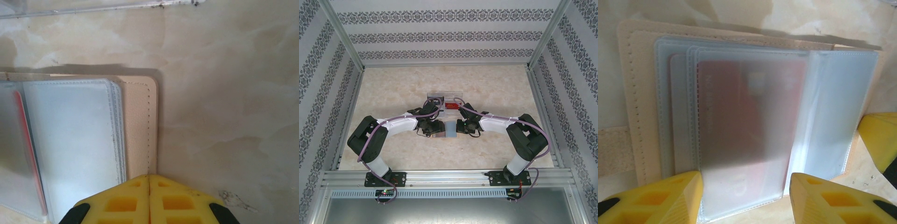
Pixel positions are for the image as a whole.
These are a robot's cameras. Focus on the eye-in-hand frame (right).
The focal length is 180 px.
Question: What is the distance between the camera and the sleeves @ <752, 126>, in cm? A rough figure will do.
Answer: 10 cm.

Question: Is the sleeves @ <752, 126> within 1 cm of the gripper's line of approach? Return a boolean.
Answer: False

